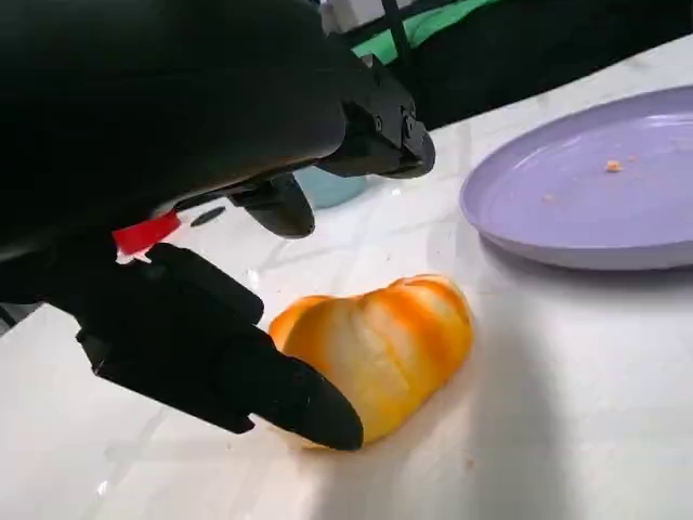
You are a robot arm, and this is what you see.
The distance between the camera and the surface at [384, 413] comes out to 16.0 cm.
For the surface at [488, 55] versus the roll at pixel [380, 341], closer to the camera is the roll at pixel [380, 341].
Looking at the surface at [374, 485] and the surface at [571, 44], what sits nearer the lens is the surface at [374, 485].
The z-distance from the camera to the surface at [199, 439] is 22.0 cm.
